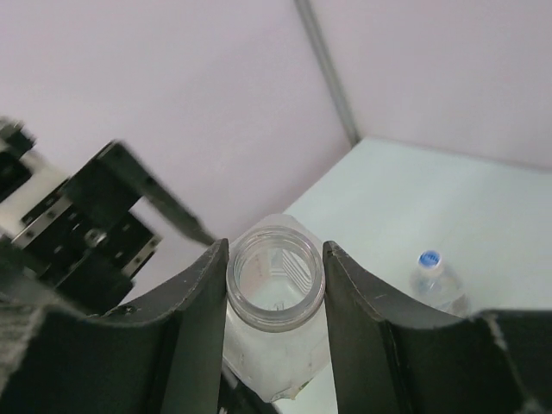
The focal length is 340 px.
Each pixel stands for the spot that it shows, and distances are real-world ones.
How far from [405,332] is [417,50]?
0.819 m

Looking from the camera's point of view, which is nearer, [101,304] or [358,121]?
[101,304]

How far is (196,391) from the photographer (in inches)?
3.40

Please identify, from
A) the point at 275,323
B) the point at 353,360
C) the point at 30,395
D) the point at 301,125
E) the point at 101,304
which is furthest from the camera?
the point at 301,125

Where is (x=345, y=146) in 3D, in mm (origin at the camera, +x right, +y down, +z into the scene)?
(219, -210, 1125)

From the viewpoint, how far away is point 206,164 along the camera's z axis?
0.875 m

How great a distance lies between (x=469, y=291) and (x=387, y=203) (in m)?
0.298

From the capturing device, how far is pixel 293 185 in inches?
41.63

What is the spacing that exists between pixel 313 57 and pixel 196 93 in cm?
36.3

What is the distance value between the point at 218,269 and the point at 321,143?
0.989 metres

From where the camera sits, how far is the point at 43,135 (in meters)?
0.663

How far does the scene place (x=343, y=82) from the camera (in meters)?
0.986

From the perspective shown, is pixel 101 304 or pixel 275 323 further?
pixel 101 304

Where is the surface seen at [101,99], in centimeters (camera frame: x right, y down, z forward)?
(-37.3, -22.9, 69.8)

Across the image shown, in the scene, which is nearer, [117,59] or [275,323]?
[275,323]

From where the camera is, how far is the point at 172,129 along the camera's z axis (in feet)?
2.624

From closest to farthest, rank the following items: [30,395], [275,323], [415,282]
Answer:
[30,395] → [275,323] → [415,282]

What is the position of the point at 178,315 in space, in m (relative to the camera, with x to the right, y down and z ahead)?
(-0.022, 0.023, 0.072)

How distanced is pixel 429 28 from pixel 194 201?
0.665m

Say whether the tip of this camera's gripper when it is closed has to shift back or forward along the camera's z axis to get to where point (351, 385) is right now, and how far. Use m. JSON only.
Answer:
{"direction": "back", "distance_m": 0.058}

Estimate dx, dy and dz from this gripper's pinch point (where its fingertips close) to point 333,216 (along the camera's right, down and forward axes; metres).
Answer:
(0.141, 0.004, 0.733)

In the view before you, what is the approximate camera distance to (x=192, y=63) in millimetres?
776

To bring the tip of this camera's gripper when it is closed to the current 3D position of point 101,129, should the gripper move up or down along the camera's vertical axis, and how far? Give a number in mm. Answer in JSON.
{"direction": "up", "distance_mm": 186}

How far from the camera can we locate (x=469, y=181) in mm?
759

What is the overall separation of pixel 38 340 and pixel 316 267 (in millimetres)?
106

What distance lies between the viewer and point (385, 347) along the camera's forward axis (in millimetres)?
61

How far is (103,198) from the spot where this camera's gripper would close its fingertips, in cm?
19.2
